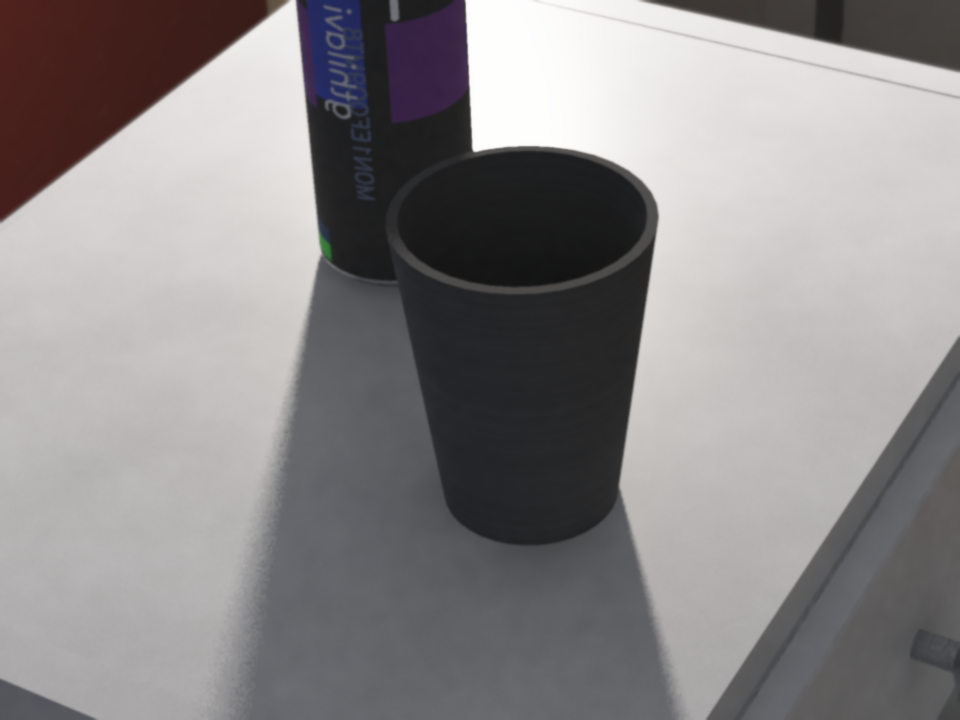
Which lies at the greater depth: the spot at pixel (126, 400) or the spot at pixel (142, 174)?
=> Checking the spot at pixel (126, 400) against the spot at pixel (142, 174), the farther from the camera turns out to be the spot at pixel (142, 174).
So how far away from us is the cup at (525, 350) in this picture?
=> The camera is separated from the cup at (525, 350) by 575mm.
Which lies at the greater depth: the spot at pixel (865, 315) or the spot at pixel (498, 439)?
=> Depth comparison of the spot at pixel (865, 315) and the spot at pixel (498, 439): the farther is the spot at pixel (865, 315).
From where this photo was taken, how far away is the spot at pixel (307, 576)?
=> The estimated depth of the spot at pixel (307, 576) from the camera is 620mm.
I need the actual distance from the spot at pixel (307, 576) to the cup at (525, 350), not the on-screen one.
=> As the crow flies, the spot at pixel (307, 576) to the cup at (525, 350) is 97mm.
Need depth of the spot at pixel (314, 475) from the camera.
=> The z-distance from the camera to the spot at pixel (314, 475) is 655mm.
